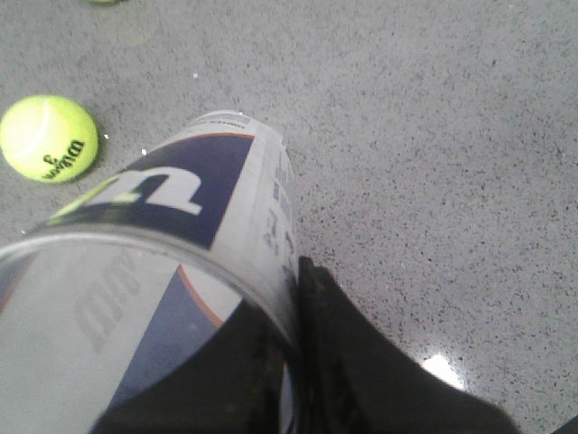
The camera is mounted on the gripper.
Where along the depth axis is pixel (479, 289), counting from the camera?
That's 32.1 centimeters.
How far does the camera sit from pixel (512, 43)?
38.6 centimeters from the camera.
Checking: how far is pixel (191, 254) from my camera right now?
8.5 centimeters.
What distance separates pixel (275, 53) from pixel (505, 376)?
The distance is about 31.4 centimeters.
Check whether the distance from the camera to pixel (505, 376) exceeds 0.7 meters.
No
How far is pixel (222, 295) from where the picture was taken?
Estimated at 16.2 centimeters.
